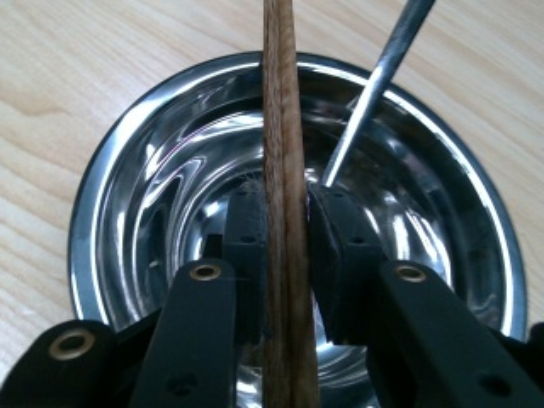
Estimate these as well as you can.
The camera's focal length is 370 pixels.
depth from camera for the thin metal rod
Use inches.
5.5
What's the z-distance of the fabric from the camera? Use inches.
Fabric not found.
